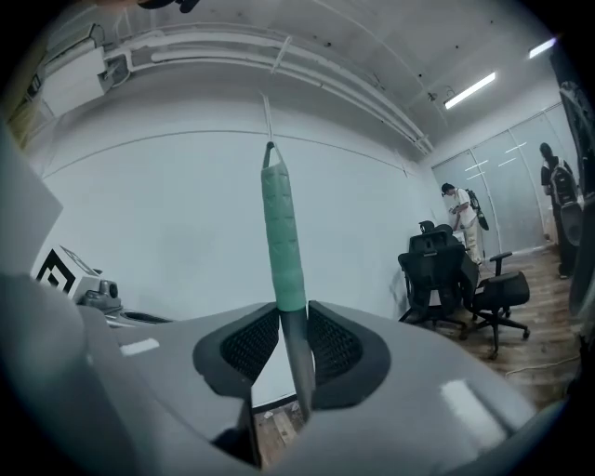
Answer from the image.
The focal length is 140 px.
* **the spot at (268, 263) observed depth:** 34.0 inches.
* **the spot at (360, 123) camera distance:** 69.0 inches.
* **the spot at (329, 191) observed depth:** 46.1 inches.
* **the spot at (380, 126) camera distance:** 82.0 inches.
